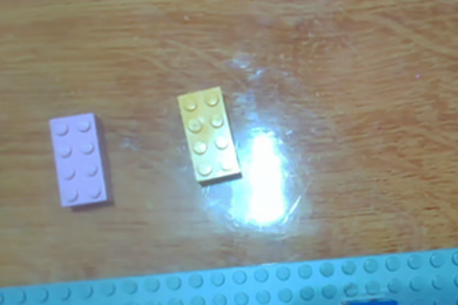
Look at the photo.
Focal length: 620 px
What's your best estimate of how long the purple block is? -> 3.2 cm
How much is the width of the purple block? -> 1.6 cm
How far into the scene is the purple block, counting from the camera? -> 22.2 cm
